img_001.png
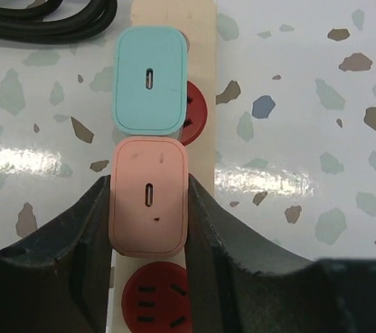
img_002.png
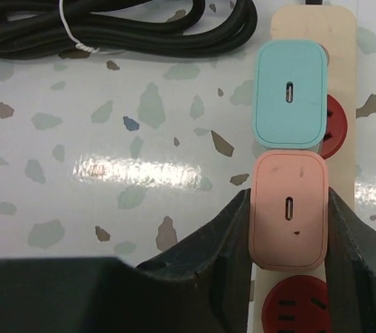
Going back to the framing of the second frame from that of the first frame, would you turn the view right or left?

Left

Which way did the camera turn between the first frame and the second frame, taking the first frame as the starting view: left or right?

Left

